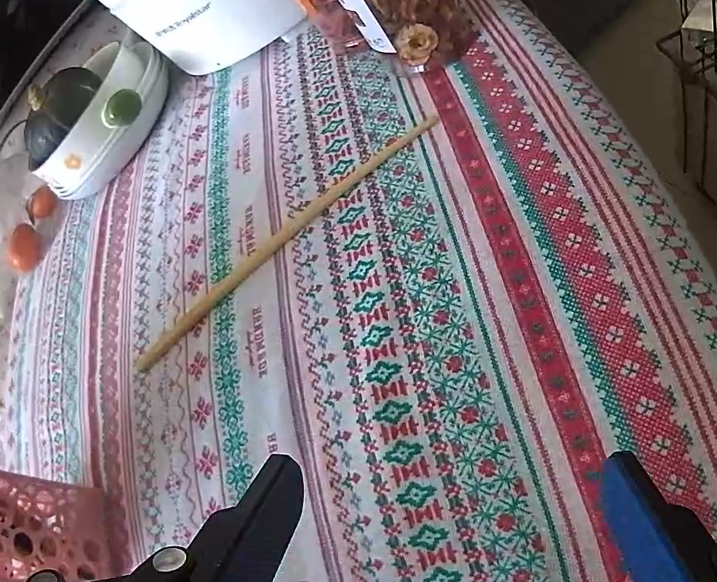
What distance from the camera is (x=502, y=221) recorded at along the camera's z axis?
0.676ft

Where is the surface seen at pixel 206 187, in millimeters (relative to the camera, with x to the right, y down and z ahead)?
(-111, -75, 336)

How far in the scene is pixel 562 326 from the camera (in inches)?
6.88

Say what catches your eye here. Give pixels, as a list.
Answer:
- pink holder [39, 528]

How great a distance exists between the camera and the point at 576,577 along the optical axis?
13.5 cm

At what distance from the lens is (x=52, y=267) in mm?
445

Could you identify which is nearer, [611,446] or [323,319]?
[611,446]

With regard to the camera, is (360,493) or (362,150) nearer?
(360,493)

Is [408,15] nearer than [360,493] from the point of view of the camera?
No

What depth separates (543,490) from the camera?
156 millimetres

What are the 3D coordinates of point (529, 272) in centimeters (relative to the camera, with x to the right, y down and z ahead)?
(6.9, -0.8, 19.1)

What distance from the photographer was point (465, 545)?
0.163m

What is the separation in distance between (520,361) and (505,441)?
0.104ft

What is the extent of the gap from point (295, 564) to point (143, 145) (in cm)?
39.3

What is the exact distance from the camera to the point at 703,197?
42.6 cm

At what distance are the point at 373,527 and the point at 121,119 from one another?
35.2cm

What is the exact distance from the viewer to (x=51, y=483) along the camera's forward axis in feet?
0.828

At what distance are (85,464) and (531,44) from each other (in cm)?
40.8
